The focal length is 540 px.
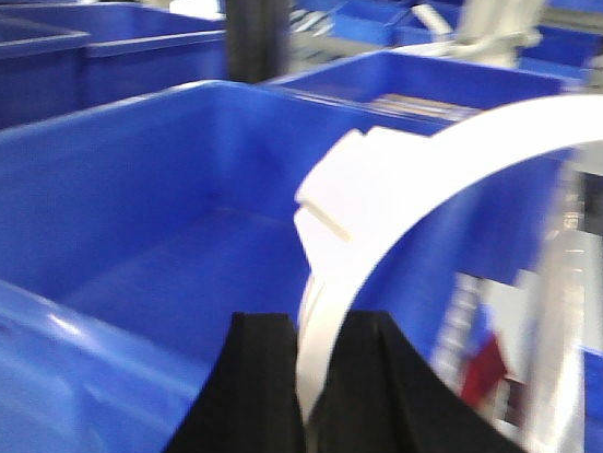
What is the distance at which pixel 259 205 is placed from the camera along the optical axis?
2.145ft

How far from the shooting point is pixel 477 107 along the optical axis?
37.18 inches

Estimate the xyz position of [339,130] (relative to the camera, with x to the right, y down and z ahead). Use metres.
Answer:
(0.041, -0.104, 0.580)

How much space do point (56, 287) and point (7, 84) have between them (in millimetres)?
289

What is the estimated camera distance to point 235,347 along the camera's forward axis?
99 millimetres

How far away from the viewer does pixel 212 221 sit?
0.64 meters

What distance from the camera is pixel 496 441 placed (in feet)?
0.24

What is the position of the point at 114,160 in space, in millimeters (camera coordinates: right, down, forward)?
(-173, -61, 501)

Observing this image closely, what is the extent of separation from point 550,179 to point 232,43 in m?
0.57

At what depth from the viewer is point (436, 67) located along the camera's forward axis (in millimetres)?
945

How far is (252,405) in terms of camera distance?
86 mm

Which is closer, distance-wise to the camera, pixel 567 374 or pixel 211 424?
pixel 211 424

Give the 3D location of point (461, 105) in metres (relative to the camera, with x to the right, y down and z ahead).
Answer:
(0.282, -0.213, 0.943)

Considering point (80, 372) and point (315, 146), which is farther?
point (315, 146)

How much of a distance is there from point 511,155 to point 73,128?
0.42 meters

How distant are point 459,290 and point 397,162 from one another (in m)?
0.45

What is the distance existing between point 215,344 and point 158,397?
0.25 meters

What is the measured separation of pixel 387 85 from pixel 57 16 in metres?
0.62

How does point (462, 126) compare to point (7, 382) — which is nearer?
point (462, 126)

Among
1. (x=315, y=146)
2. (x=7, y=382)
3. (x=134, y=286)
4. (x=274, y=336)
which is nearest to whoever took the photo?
(x=274, y=336)

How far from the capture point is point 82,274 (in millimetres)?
501

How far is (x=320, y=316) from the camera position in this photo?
10.3 cm

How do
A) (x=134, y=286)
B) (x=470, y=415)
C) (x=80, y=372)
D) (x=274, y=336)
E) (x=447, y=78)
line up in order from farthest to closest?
(x=447, y=78) → (x=134, y=286) → (x=80, y=372) → (x=274, y=336) → (x=470, y=415)
